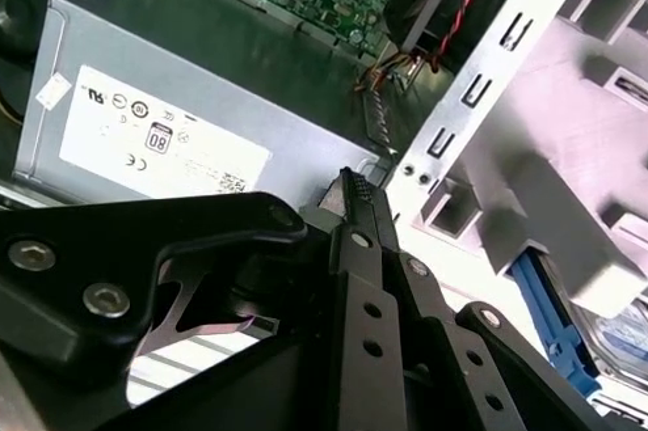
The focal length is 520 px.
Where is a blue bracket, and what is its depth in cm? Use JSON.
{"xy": [562, 339], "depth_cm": 29.6}
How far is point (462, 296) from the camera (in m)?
0.439
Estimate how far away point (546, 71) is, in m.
0.334
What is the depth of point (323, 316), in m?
0.094
